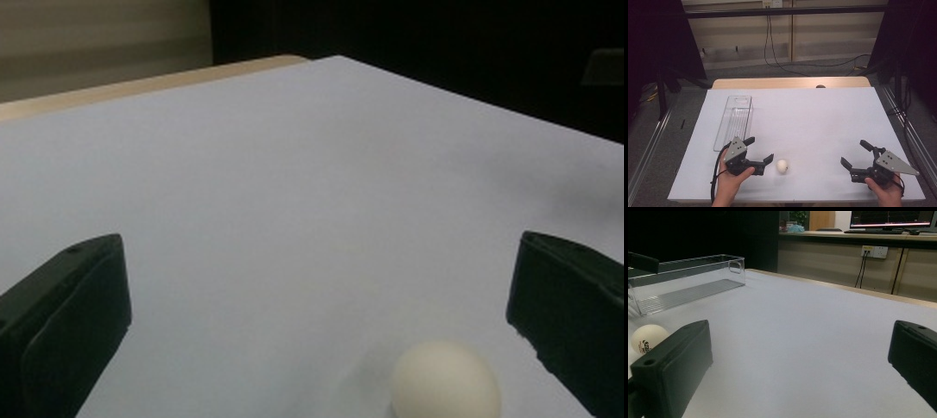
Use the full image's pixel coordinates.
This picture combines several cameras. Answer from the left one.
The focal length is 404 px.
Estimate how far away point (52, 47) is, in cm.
136.2
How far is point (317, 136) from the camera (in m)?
0.39
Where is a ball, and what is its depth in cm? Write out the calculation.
Position in the image: (445, 391)
Edge pixels: (391, 393), (501, 393)
Apparent span = 501 - 391 = 110 px
Physical span ≈ 4.5 cm
Depth = focal length × physical span / apparent span = 404 × 4.5 / 110 = 16.5 cm
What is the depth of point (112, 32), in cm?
147.3
